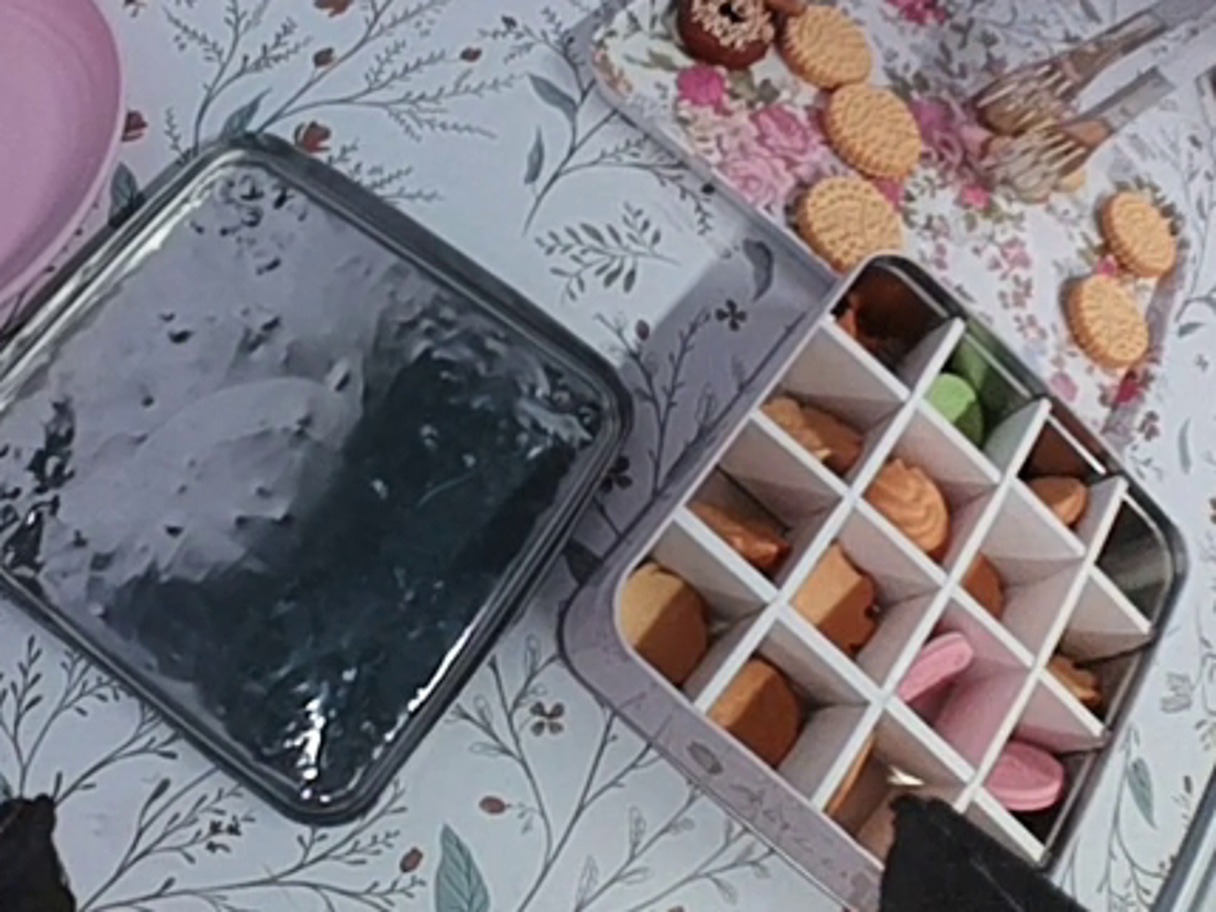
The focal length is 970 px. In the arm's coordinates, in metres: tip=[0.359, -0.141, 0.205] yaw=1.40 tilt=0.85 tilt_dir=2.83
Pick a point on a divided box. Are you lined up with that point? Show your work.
Divided box: at (928, 616)
Going straight down, the gripper lands at: (367, 798)
Gap right in the picture ≈ 0.169 m
Gap up in the picture ≈ 0.049 m
Picture right, in the arm's axes = (cos(yaw), sin(yaw)) = (cos(1.40), sin(1.40)) = (0.170, 0.985)
Picture up, in the arm's axes = (-sin(yaw), cos(yaw)) = (-0.985, 0.170)
Move = gap right · picture right + gap up · picture up = 0.169 · (0.170, 0.985) + 0.049 · (-0.985, 0.170) = (-0.020, 0.175) m
Target = tip + move = (0.359, -0.141) + (-0.020, 0.175) = (0.339, 0.034) m
Length of the move = √((-0.020)² + 0.175²) = 0.176 m
Lined up (within 0.02 m)? 0.176 ≥ 0.02, so no
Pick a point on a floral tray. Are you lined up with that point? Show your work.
Floral tray: at (741, 123)
Going straight down, the gripper lands at: (367, 798)
Gap right in the picture ≈ 0.150 m
Gap up in the picture ≈ 0.268 m
Picture right, in the arm's axes = (cos(yaw), sin(yaw)) = (cos(1.40), sin(1.40)) = (0.170, 0.985)
Picture up, in the arm's axes = (-sin(yaw), cos(yaw)) = (-0.985, 0.170)
Move = gap right · picture right + gap up · picture up = 0.150 · (0.170, 0.985) + 0.268 · (-0.985, 0.170) = (-0.238, 0.193) m
Target = tip + move = (0.359, -0.141) + (-0.238, 0.193) = (0.121, 0.052) m
Length of the move = √((-0.238)² + 0.193²) = 0.306 m
Lined up (within 0.02 m)? 0.306 ≥ 0.02, so no
